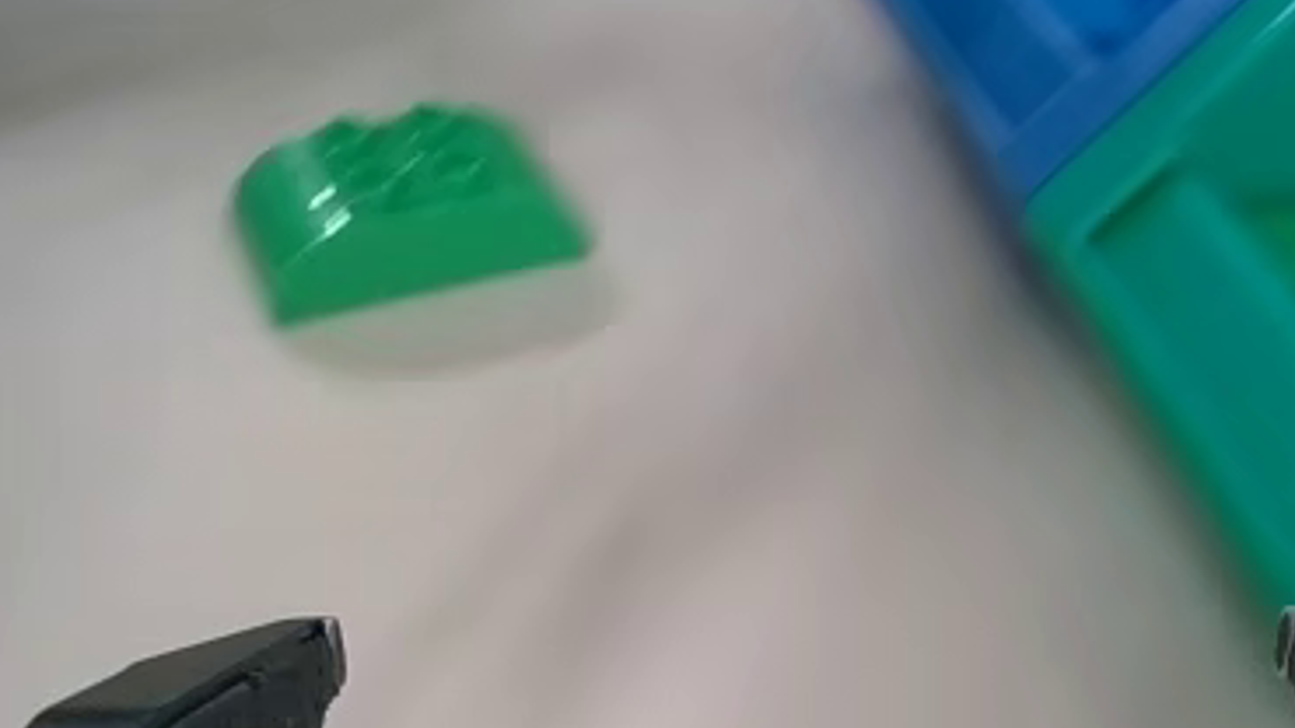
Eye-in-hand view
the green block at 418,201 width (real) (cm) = 3.2
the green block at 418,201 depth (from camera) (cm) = 24.7
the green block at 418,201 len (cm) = 5.5
